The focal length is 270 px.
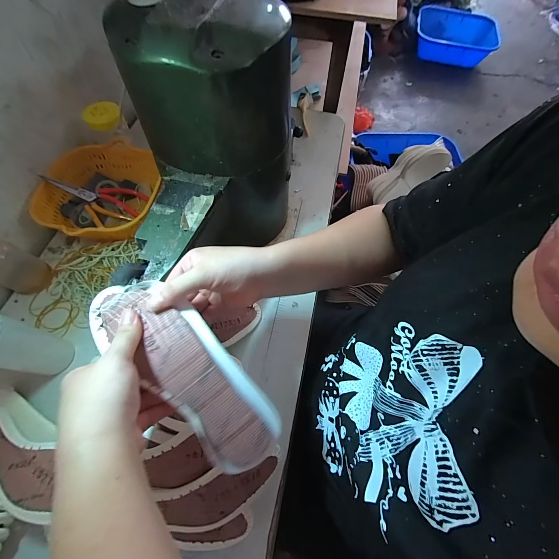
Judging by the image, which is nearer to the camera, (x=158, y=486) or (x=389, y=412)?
(x=389, y=412)

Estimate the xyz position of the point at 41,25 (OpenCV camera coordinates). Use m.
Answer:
(-0.392, -0.419, 0.448)

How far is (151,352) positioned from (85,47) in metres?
0.65

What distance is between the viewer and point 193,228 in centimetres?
32.8

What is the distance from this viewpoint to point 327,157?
646mm

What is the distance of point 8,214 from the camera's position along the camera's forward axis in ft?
1.46

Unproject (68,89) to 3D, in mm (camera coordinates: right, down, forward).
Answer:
(-405, -364, 520)

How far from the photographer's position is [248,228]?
0.52 metres

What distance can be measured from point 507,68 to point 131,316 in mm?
2738

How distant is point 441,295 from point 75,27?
0.76m

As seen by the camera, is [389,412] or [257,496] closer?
[389,412]

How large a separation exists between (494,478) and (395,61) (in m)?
2.60

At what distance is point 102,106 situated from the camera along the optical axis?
53.9 cm

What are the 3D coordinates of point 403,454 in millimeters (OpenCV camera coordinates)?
(94, 134, 207)

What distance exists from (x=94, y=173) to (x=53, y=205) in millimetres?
109

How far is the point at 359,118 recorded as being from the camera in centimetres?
169.3

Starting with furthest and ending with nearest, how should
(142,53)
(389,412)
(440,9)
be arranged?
(440,9) > (142,53) > (389,412)

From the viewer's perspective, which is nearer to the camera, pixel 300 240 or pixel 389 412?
pixel 389 412

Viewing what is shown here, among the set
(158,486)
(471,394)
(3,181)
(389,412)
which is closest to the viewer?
(471,394)

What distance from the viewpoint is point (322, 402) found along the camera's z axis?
35.0 cm

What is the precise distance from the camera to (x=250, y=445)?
0.27 metres

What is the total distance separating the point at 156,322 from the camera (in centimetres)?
26.2

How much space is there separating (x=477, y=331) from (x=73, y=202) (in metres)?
0.65
